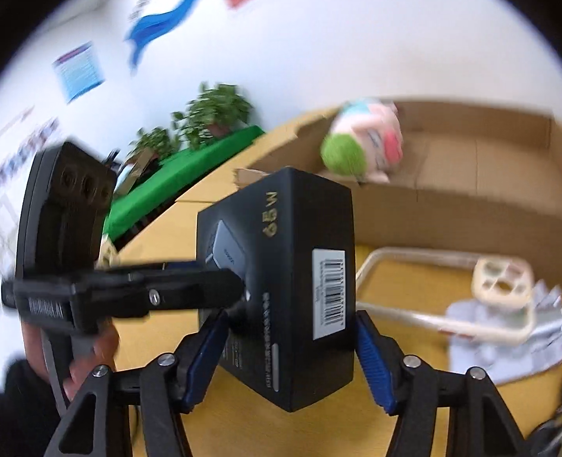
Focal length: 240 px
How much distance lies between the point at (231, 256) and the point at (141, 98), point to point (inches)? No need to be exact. 92 in
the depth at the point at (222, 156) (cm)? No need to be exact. 125 cm
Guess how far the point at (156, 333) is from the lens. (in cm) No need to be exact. 23 cm
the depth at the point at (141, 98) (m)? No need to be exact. 1.69 m
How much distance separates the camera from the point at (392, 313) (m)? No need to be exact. 0.15 m
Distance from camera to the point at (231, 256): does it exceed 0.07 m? yes
